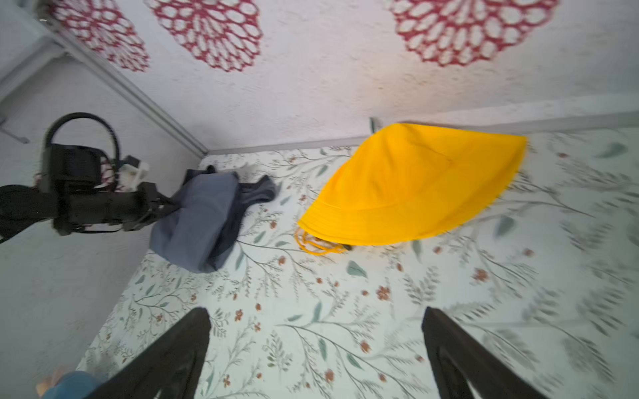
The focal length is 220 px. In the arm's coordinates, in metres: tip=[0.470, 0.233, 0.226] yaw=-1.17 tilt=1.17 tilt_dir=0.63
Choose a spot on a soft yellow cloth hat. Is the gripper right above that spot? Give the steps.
Soft yellow cloth hat: at (415, 187)
Going straight down, the gripper lands at: (406, 357)
Error right in the image: about 0.057 m
Error up in the image: about 0.184 m
Image right, in the arm's axes = (cos(yaw), sin(yaw)) = (cos(-1.17), sin(-1.17)) = (0.390, -0.921)
Image up, in the arm's axes = (-sin(yaw), cos(yaw)) = (0.921, 0.390)
Move = error right * image right + error up * image up = 0.057 * (0.390, -0.921) + 0.184 * (0.921, 0.390) = (0.192, 0.019) m
Target = tip + move = (0.470, 0.233) + (0.192, 0.019) = (0.662, 0.252) m
Distance to move = sqrt(0.192^2 + 0.019^2) = 0.193 m
Lined up (within 0.02 m)? 0.193 >= 0.02, so no
